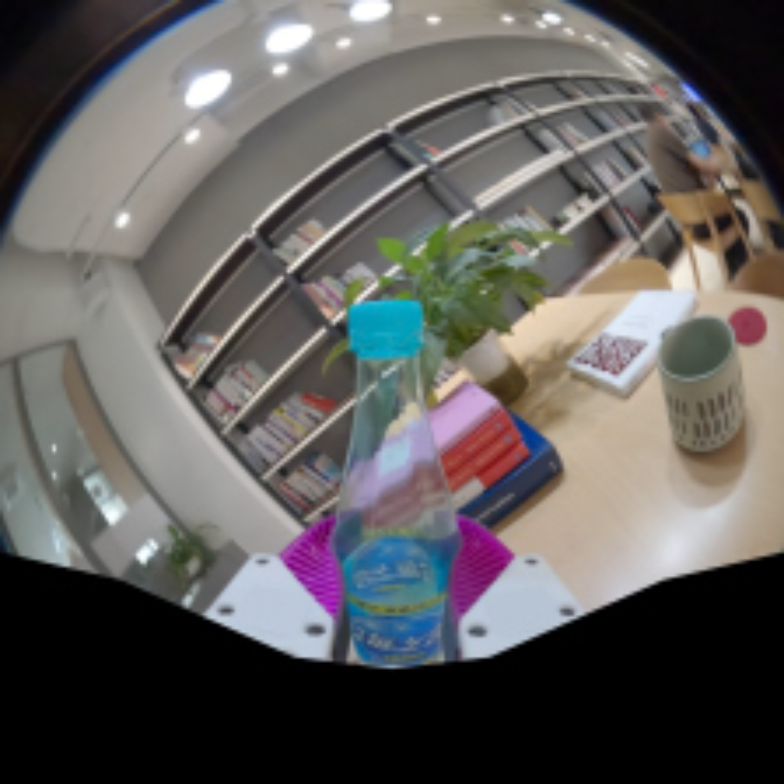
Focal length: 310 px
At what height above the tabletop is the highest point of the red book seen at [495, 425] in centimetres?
Approx. 10.8 cm
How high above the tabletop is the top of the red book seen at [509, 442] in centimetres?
Approx. 8.5 cm
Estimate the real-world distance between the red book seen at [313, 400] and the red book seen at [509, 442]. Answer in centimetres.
Approx. 170.9 cm
